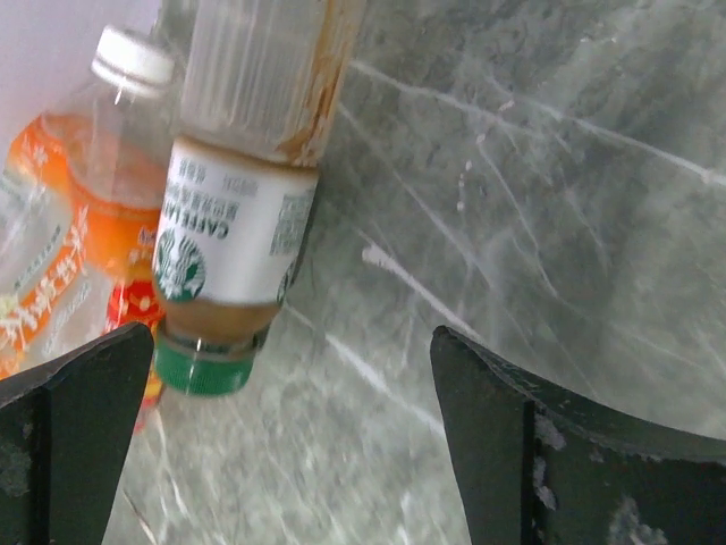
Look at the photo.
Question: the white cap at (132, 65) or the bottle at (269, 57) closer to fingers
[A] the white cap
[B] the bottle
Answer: [B] the bottle

